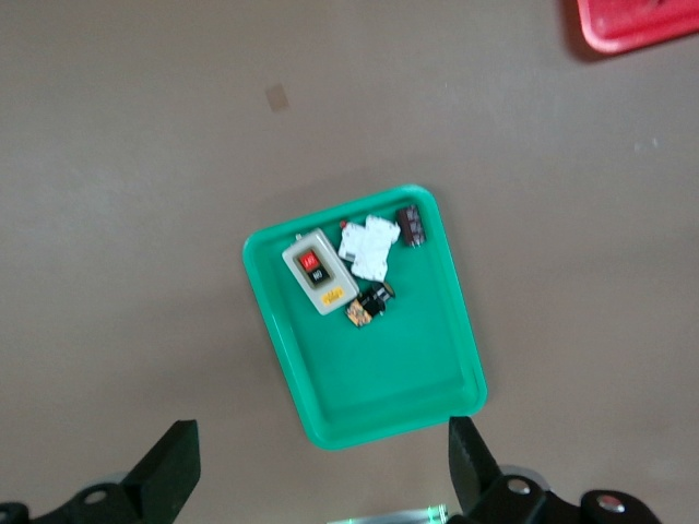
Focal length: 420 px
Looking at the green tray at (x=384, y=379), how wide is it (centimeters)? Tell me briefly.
Best guess: 26.2 centimetres.
